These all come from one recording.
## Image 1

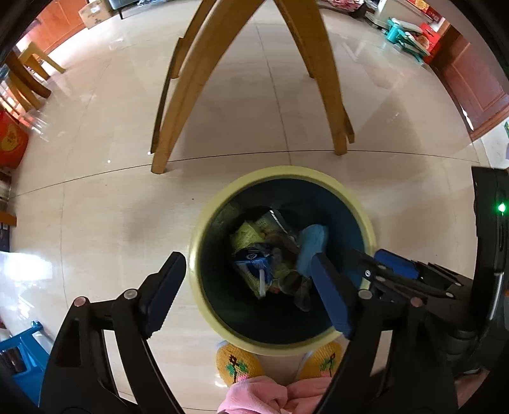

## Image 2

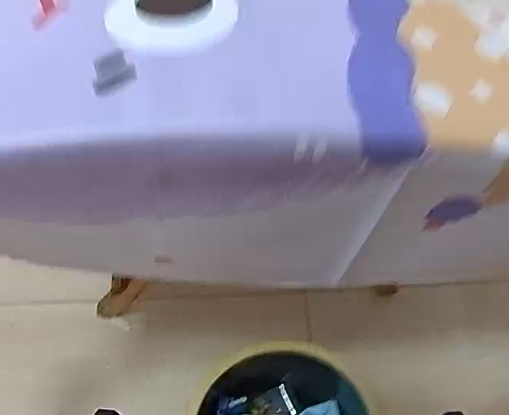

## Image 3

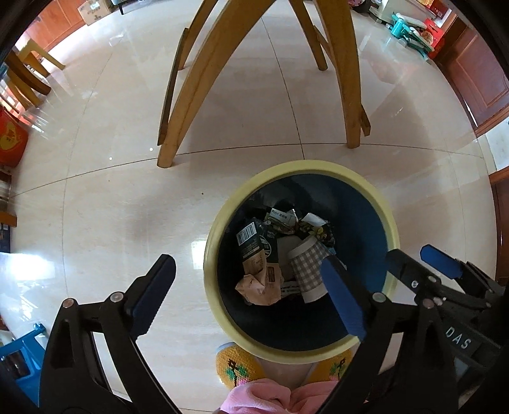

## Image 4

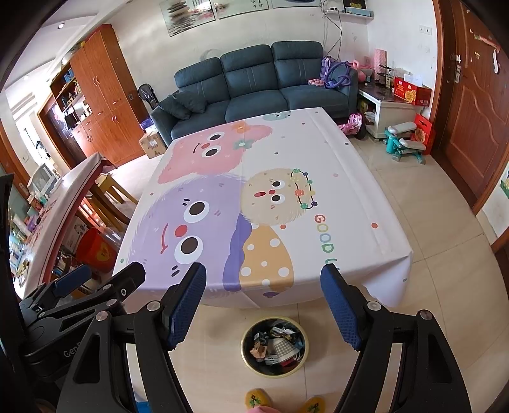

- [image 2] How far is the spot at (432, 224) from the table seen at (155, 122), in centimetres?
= 16.4
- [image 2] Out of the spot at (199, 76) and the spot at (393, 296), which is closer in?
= spot at (199, 76)
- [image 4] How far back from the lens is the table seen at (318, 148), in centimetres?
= 50.5
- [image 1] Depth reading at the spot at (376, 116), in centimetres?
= 58.9
